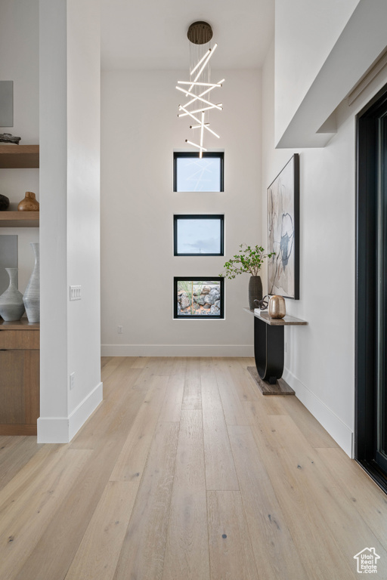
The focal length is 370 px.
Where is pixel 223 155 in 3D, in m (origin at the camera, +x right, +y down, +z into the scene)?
(0.42, -1.91, 5.23)

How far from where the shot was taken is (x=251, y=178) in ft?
16.7

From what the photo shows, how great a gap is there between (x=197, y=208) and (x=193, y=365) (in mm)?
2148

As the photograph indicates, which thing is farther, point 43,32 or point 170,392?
point 170,392

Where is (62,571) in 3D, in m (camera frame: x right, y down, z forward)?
(-0.46, 0.99, 1.30)

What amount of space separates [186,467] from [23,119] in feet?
8.94

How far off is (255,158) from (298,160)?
188cm

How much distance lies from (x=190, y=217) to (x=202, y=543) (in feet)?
14.1

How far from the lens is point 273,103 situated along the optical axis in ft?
14.2

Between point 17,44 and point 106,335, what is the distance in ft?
11.3

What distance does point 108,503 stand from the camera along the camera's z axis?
5.62 ft

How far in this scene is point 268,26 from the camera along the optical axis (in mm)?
4172

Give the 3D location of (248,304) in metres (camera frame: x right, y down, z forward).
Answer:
(0.76, 0.21, 5.15)

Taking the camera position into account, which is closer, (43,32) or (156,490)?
(156,490)

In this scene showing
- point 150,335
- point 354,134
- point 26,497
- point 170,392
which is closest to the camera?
point 26,497

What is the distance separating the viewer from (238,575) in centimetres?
128

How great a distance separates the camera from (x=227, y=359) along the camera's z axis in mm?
5004

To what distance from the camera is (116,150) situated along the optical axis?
5.11 meters

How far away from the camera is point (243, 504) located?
1.70 meters

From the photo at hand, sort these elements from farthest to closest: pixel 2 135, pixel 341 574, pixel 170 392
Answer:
pixel 170 392, pixel 2 135, pixel 341 574

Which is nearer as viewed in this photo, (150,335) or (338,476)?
(338,476)

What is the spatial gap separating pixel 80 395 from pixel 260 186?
3.70 metres

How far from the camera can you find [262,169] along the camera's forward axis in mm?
5066
